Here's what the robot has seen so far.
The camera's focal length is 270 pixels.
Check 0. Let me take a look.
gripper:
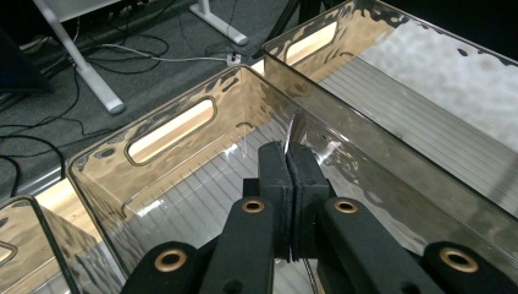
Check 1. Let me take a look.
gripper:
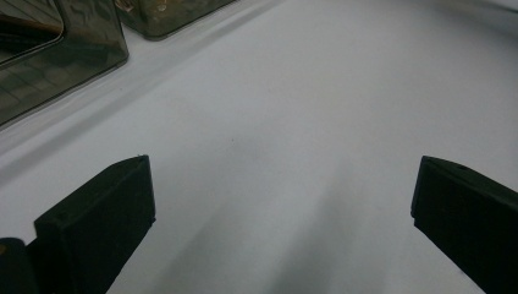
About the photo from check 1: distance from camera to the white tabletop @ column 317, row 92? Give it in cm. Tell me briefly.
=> Looks like 20 cm.
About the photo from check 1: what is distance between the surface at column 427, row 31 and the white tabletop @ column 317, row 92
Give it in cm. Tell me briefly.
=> Somewhere around 18 cm.
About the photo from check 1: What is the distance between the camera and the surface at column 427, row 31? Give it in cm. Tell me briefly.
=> 28 cm from the camera.
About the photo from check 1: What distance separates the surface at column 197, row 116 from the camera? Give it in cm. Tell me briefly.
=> Close to 16 cm.
